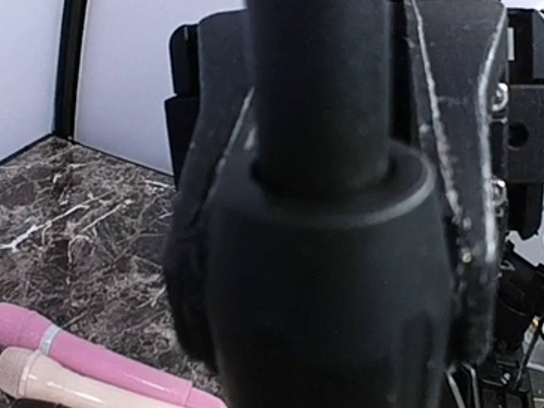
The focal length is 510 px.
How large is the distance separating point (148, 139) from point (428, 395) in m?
0.869

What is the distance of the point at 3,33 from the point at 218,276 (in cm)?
77.3

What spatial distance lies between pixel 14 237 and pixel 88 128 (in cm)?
36.5

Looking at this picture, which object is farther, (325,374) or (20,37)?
(20,37)

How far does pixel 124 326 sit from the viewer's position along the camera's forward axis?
0.505 metres

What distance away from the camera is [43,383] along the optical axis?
14.71 inches

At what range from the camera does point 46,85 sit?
0.814 meters

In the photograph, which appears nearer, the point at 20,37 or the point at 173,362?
the point at 173,362

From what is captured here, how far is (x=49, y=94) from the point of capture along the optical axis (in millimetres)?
834

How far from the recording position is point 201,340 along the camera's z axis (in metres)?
0.056

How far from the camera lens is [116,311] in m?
0.522

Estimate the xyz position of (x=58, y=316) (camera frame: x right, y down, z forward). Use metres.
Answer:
(-0.223, 0.116, 0.493)

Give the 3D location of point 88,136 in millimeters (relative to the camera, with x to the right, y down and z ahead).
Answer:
(-341, -123, 904)

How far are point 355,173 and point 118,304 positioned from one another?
535mm

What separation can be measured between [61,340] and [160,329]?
0.116m

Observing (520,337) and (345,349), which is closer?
(345,349)

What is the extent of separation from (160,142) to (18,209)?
0.301m

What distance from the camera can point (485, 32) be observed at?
0.082m

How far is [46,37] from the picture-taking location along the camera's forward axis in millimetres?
768

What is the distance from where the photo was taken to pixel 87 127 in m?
0.898

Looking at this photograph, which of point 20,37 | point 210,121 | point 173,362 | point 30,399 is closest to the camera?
point 210,121

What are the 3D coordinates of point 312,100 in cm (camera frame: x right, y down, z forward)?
(0.3, -0.7, 3.4)

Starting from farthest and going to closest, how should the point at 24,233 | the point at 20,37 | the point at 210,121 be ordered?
the point at 20,37 → the point at 24,233 → the point at 210,121
